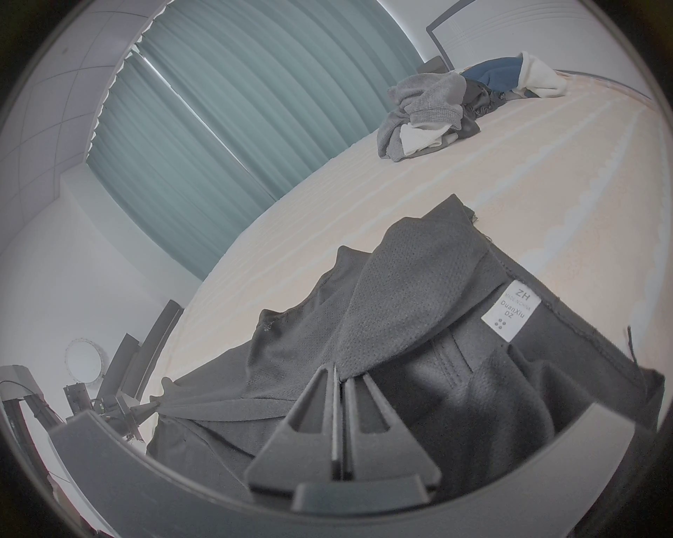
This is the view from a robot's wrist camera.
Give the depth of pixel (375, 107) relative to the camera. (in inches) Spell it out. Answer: forty-three inches
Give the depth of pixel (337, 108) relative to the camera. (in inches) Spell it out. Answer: forty-three inches
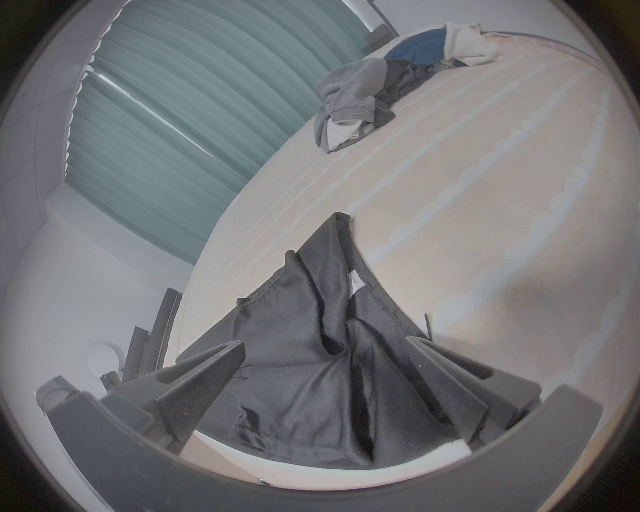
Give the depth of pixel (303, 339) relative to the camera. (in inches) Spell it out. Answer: five inches
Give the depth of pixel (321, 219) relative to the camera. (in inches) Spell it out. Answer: nine inches
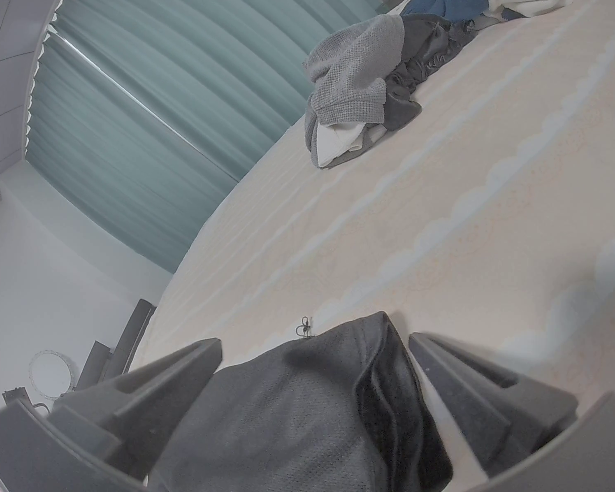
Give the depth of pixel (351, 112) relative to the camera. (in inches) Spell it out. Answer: seven inches
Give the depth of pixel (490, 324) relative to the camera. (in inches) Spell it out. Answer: three inches
